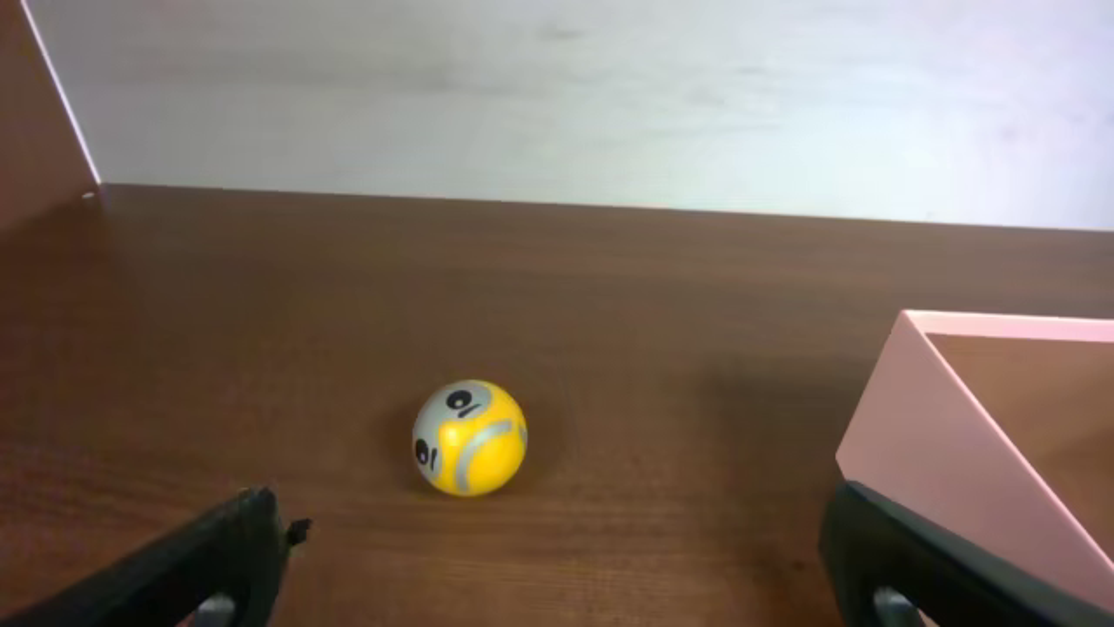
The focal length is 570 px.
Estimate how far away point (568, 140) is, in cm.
58.4
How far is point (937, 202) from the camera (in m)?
0.59
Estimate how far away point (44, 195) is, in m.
0.58
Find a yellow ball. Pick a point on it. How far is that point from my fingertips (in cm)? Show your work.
Where the fingertips would meet: pixel (554, 515), depth ~ 9.5 cm
Yellow ball: pixel (470, 425), depth ~ 27.4 cm
Ahead = object depth - fingertip depth = 27.4 - 9.5 = 17.9 cm
Right of the fingertips ~ -4.2 cm
Down from the fingertips ~ 2.0 cm
Distance = sqrt(ahead**2 + right**2 + down**2) = sqrt(17.9**2 + (-4.2)**2 + 2.0**2) = 18.5 cm
